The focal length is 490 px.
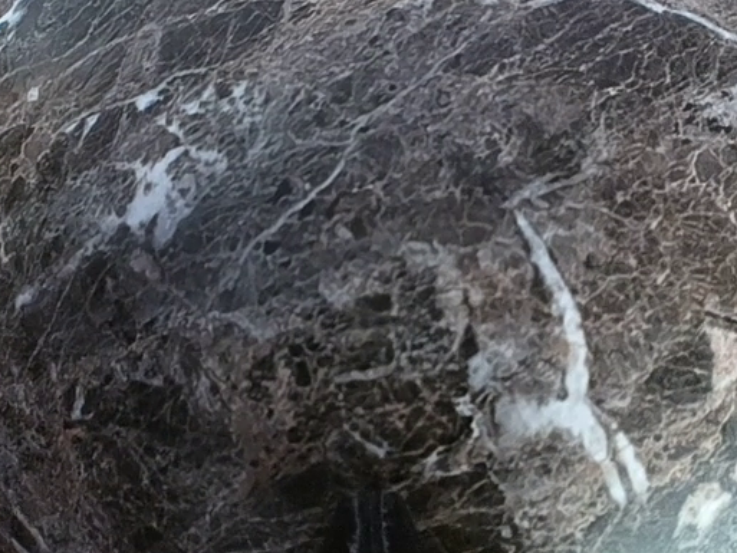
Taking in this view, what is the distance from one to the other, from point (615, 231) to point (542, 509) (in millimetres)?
64

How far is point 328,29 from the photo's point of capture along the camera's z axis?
0.13 metres

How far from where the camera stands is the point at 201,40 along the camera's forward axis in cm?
13.7

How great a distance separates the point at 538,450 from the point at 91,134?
0.508 ft

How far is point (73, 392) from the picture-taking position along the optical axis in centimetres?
11.7

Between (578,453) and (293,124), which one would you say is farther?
(293,124)

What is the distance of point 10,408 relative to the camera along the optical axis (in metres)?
0.12

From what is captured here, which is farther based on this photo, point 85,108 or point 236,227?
point 85,108

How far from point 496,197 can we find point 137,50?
126mm

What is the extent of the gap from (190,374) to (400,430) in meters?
0.05

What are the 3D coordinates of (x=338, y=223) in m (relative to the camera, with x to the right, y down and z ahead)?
(-0.007, -0.012, 0.116)

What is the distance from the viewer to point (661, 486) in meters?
0.09

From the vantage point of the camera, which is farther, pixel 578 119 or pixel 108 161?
pixel 108 161

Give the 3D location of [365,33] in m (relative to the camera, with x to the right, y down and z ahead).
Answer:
(-0.001, -0.068, 0.127)

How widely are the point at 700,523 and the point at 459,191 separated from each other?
0.10 m

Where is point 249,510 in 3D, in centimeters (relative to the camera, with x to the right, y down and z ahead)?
(-2.7, 5.4, 10.3)

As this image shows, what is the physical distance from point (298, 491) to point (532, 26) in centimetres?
13.4

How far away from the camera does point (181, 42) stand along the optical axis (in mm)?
139

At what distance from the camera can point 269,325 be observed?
113mm

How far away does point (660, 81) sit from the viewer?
11.0 cm

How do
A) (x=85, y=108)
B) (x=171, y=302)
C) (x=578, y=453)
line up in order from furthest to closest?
(x=85, y=108) → (x=171, y=302) → (x=578, y=453)

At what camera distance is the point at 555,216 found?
0.11 metres

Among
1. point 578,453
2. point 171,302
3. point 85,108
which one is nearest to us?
point 578,453
